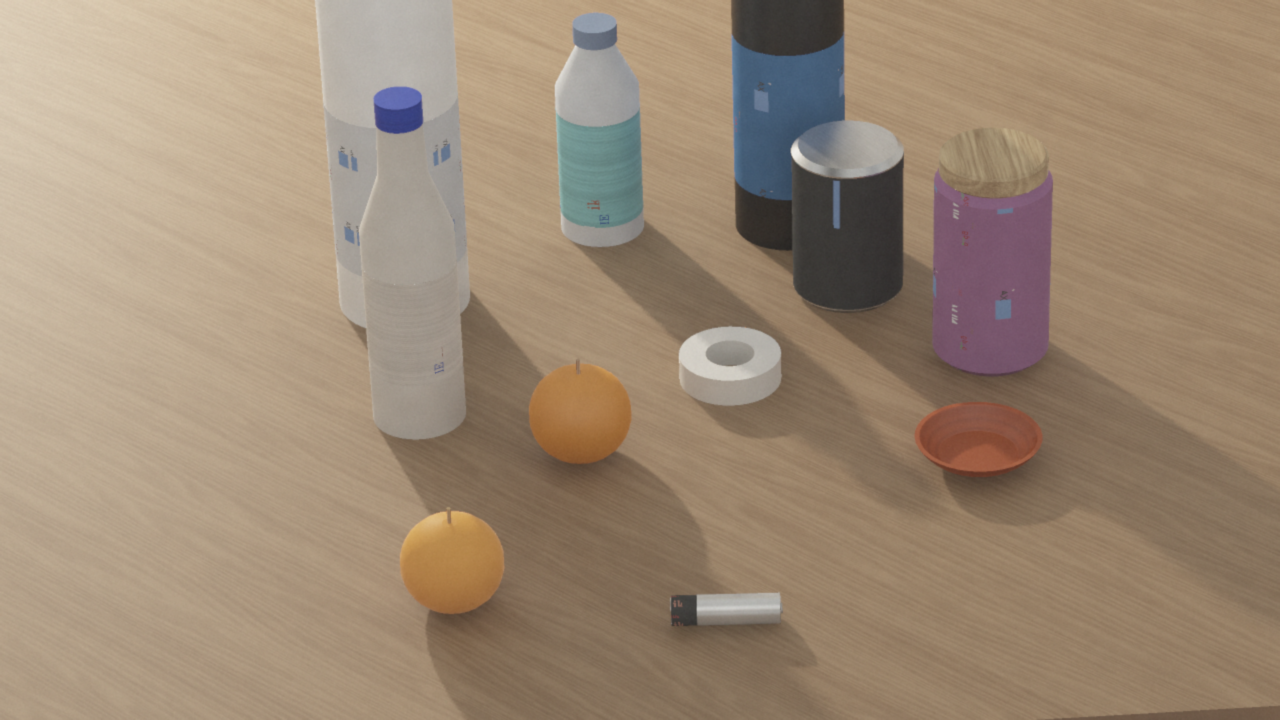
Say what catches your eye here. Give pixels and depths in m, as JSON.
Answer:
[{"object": "bottle", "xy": [599, 138], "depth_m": 2.755}, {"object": "bowl", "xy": [978, 438], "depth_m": 2.574}]

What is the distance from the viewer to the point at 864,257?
8.824 feet

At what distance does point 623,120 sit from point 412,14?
218 mm

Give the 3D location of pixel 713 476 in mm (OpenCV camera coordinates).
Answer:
(46, 73, 2554)

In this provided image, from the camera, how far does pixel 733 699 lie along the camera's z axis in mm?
2356

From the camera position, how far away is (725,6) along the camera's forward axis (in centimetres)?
310.1

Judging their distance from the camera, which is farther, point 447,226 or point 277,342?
point 277,342

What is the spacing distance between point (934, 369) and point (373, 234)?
0.386 m

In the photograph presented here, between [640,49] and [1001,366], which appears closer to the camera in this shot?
[1001,366]

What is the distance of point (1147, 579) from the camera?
8.021 ft

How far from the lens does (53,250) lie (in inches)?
110.95

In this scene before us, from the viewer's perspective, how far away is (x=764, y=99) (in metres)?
2.730

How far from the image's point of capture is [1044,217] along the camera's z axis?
8.504ft

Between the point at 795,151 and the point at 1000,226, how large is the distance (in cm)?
17.3

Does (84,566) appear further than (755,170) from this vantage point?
No

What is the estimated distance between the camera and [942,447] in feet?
8.420

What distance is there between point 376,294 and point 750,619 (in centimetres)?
33.4

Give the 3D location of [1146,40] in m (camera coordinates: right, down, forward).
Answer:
(0.377, -0.238, 3.033)
